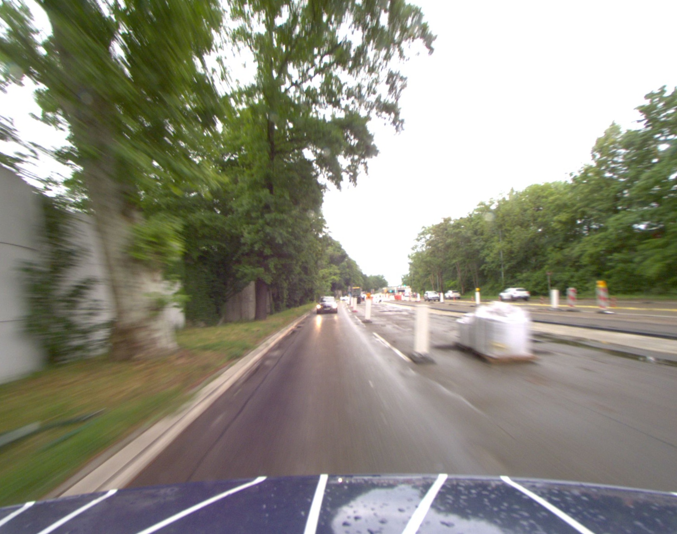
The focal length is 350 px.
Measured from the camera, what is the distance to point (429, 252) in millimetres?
69033

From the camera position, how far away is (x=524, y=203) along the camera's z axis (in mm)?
51056

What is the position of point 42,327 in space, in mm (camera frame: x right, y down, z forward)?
(-6173, 1271, 6985)

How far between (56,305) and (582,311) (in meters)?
24.6

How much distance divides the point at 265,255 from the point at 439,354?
12.0 m

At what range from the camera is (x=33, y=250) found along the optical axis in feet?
25.2

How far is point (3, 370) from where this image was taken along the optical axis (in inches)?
246

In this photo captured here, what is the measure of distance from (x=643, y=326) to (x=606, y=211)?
95.0 ft

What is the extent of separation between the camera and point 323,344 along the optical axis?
11.4 meters

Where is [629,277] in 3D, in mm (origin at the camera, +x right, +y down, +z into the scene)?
(25507, 1044, 32182)

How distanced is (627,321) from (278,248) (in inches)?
687

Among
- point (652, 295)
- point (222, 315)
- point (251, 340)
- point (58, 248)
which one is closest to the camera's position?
point (58, 248)

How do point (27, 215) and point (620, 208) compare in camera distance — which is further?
point (620, 208)

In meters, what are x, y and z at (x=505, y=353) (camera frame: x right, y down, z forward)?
(3.45, 1.81, 7.32)

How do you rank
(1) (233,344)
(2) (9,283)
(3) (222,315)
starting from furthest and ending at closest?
(3) (222,315), (1) (233,344), (2) (9,283)

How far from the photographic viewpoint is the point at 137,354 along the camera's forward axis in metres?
6.64

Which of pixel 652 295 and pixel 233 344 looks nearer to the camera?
pixel 233 344

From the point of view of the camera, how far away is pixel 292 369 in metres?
7.76

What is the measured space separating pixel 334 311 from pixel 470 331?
73.1 ft

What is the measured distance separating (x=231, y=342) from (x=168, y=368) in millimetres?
4129

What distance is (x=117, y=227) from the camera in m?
6.99

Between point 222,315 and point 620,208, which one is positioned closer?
point 222,315

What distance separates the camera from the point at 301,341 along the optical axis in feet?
40.7
